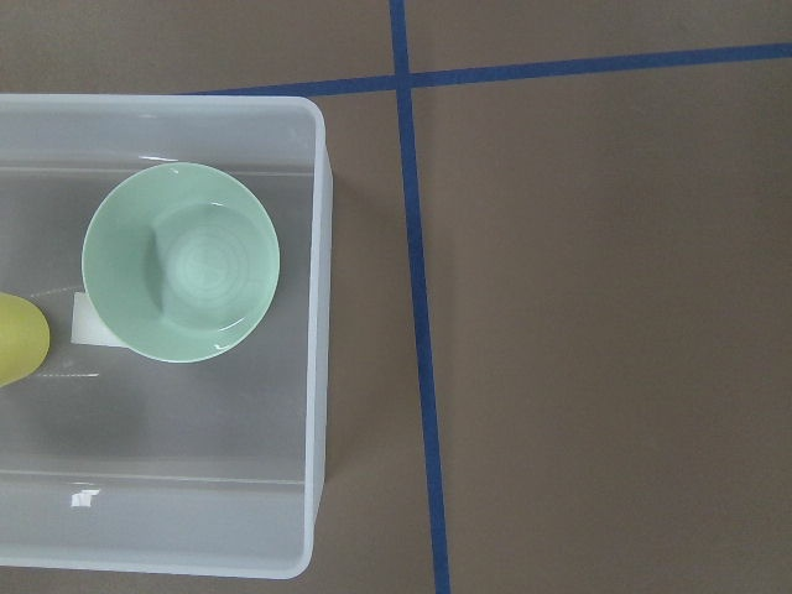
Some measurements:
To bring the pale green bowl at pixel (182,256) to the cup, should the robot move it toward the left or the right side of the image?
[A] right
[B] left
B
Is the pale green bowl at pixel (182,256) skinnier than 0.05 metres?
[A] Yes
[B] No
B
